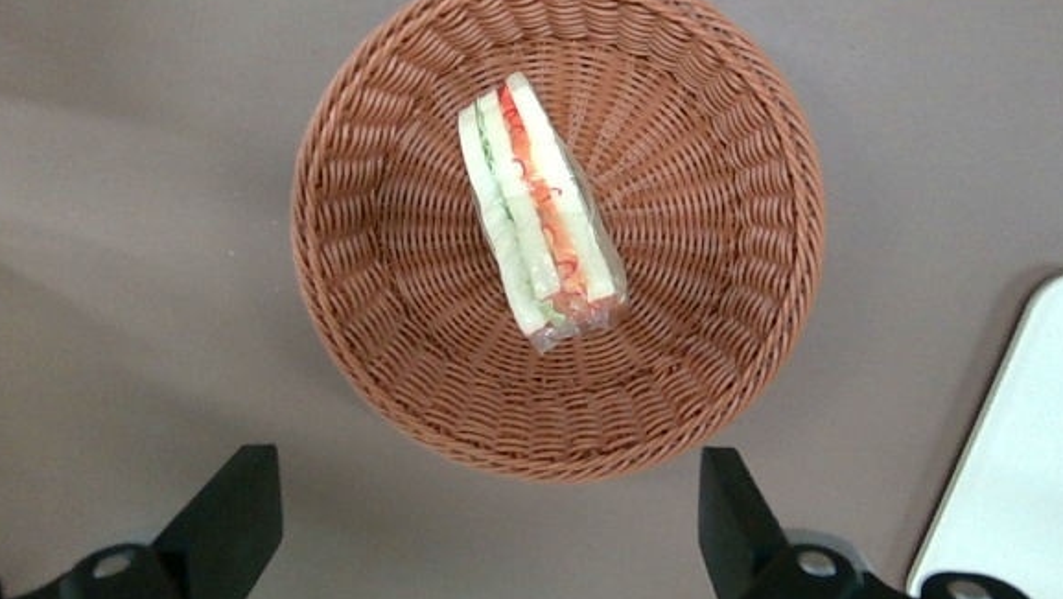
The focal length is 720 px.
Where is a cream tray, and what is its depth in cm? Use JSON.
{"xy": [1062, 461], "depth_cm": 46.2}
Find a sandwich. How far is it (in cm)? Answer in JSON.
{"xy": [540, 216], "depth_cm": 33.7}
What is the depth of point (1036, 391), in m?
0.454
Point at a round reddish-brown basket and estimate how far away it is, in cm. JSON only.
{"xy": [397, 367], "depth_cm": 42.6}
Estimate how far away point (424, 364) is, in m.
0.439
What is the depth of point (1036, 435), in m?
0.460
